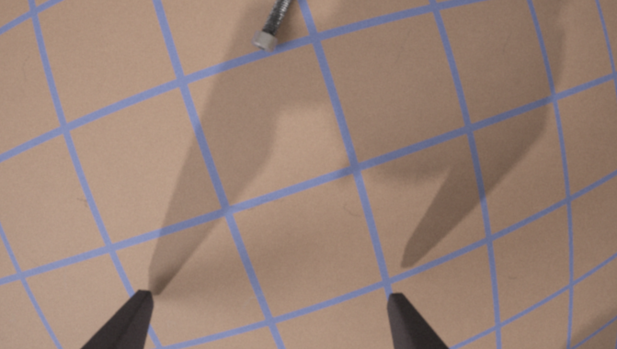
camera proximity the spot at pixel 365,305 vs the bolt @ 278,12 ... bolt @ 278,12
depth reading for the spot at pixel 517,243 (cm) ... 11.8
distance camera to the spot at pixel 131,65 (cm) ... 9.3
direct distance the spot at pixel 131,65–the bolt @ 278,12 (cm) ... 4.1
the spot at pixel 278,152 depth value (cm) ... 10.2
depth of the spot at pixel 148,282 (cm) ... 10.4
the spot at pixel 428,159 z distance from camera (cm) ... 10.8
depth to the spot at pixel 80,143 (cm) ... 9.4
